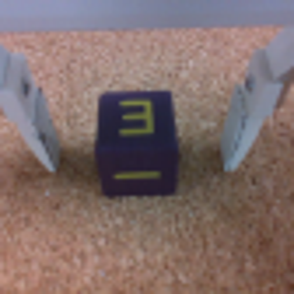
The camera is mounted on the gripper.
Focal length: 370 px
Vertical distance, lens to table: 15 centimeters
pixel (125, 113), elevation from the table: 3 centimeters
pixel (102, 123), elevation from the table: 4 centimeters
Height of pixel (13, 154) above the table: 0 centimeters
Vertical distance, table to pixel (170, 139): 3 centimeters
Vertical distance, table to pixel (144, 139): 3 centimeters
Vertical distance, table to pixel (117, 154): 3 centimeters
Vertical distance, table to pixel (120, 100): 3 centimeters
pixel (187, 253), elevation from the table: 0 centimeters
